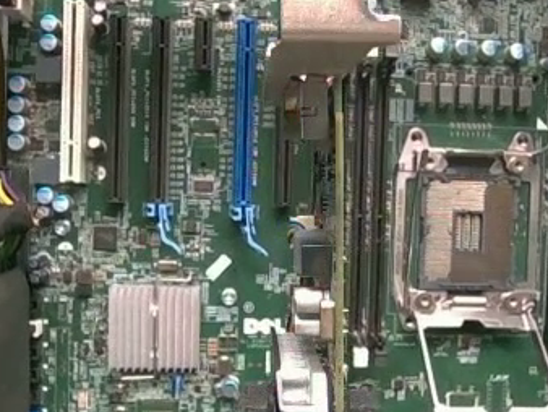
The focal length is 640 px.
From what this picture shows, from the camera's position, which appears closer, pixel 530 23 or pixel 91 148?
pixel 91 148

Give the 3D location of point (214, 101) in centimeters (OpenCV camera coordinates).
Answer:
(-2.9, -5.2, 31.6)

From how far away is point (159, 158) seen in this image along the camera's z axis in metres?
0.306

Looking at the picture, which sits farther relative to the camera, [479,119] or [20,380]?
[479,119]

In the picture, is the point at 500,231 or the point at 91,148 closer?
the point at 91,148

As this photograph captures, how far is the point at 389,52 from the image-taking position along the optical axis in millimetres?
306

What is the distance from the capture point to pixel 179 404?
317 millimetres

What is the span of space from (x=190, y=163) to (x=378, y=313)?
0.120 metres

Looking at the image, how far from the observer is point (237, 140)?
12.03 inches

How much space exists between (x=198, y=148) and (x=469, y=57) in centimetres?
14.4

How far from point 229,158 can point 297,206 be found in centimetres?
4.1

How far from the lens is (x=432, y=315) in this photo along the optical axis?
0.317m

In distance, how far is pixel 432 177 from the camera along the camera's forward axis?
1.056 feet

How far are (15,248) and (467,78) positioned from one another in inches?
9.15

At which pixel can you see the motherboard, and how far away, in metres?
(159, 146), 0.305 metres

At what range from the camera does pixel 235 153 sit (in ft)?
1.005

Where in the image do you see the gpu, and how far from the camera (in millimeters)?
(307, 161), 318 millimeters

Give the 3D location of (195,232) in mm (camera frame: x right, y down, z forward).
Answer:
(-39, 13, 314)

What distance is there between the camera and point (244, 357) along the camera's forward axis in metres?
0.319
